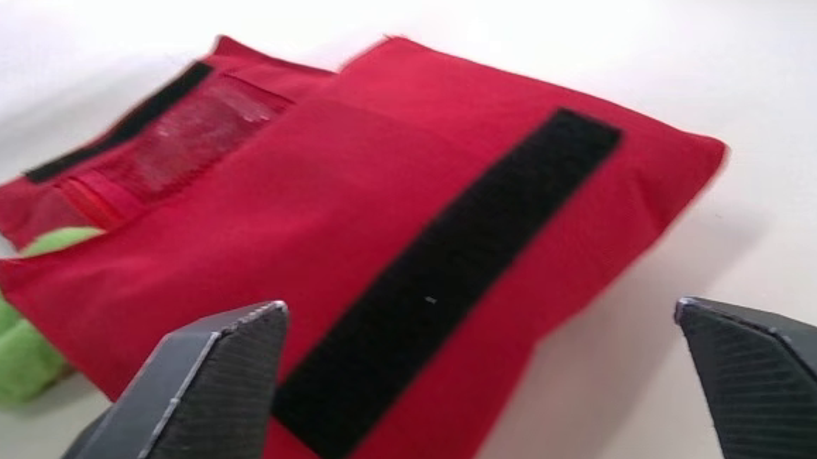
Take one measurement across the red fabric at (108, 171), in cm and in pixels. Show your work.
Actual size ≈ 17.4 cm
Edges: (7, 237), (281, 61)
Apparent size = √((281 − 7)² + (237 − 61)²) = 326 px
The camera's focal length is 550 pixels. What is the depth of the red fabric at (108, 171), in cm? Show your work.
Distance = focal length × actual size / apparent size = 550 × 17.4 / 326 = 29.4 cm
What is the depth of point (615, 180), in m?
0.159
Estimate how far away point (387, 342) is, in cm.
13.5
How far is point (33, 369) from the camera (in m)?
0.198
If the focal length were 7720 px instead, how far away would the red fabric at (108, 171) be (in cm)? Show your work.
Distance = focal length × actual size / apparent size = 7720 × 17.4 / 326 = 412.0 cm
